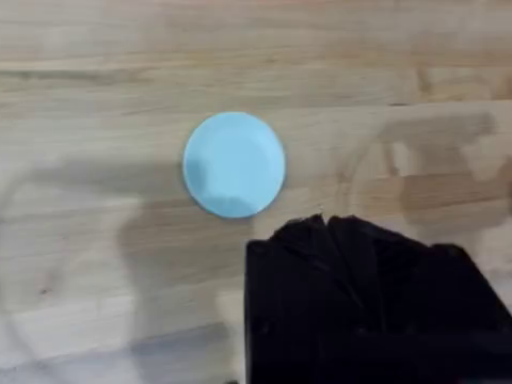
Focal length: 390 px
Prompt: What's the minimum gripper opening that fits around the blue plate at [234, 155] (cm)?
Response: Around 11.5 centimetres, I'd say.

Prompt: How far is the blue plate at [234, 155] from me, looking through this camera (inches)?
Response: About 16.8 inches.

